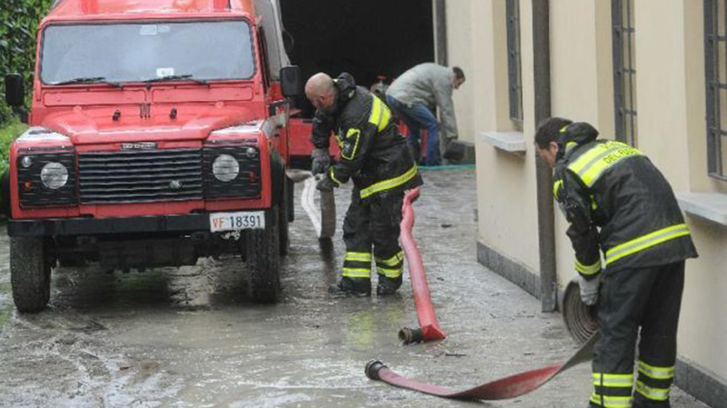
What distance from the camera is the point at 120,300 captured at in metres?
12.8

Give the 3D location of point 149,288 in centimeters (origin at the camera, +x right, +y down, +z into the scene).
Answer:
(-180, 71, 1341)

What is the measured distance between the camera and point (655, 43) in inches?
355

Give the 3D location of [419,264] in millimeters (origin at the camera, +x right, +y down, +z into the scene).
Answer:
(428, 465, 12219)

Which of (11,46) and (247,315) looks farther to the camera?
(11,46)

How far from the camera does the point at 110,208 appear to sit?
460 inches

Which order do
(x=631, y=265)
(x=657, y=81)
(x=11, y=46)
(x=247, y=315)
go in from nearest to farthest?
(x=631, y=265) → (x=657, y=81) → (x=247, y=315) → (x=11, y=46)

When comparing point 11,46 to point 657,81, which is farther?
point 11,46

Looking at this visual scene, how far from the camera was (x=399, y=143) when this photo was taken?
1232 cm

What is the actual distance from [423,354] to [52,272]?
548 centimetres

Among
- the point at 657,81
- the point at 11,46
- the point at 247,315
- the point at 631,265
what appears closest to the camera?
the point at 631,265

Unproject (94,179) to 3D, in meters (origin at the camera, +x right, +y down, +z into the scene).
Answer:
(-1.97, -0.18, 11.65)

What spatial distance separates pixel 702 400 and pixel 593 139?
156 cm

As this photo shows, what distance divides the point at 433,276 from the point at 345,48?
15971 millimetres

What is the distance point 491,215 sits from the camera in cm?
1388

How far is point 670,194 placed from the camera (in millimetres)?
7680

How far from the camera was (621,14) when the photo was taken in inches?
403

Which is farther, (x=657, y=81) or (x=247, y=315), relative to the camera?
(x=247, y=315)

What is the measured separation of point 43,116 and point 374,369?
462cm

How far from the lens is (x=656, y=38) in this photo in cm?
899

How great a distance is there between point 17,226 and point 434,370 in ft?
11.8

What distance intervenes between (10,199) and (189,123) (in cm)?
143

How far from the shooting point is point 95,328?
11492 mm
